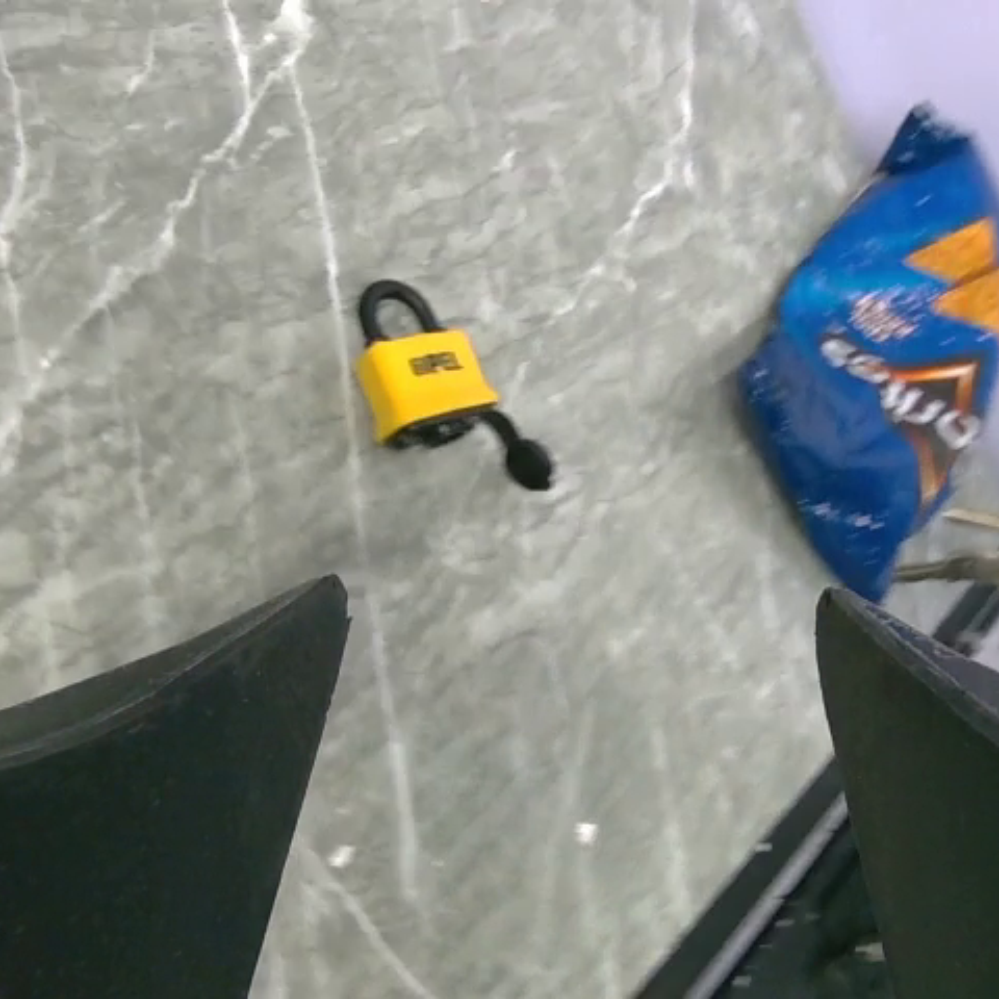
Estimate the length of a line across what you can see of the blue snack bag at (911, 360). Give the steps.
Actual size ≈ 13.9 cm
Opposite edges: (783, 291), (990, 403)
Apparent size = √((990 - 783)² + (403 - 291)²) = 235 px
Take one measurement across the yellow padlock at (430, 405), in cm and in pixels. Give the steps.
Actual size ≈ 5.0 cm
Opposite edges: (377, 442), (482, 370)
Apparent size = √((482 - 377)² + (442 - 370)²) = 127 px
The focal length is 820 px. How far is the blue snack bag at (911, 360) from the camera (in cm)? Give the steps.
Distance from the camera = focal length · actual size / apparent size = 820 · 13.9 / 235 = 48.5 cm
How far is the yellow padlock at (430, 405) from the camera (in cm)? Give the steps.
Distance from the camera = focal length · actual size / apparent size = 820 · 5.0 / 127 = 32.3 cm
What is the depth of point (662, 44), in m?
0.467
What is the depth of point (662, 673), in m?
0.393
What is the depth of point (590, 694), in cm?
36.6
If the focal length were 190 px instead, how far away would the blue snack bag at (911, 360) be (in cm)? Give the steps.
Distance from the camera = focal length · actual size / apparent size = 190 · 13.9 / 235 = 11.2 cm
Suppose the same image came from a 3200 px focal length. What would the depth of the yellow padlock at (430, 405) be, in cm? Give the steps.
Distance from the camera = focal length · actual size / apparent size = 3200 · 5.0 / 127 = 126.0 cm
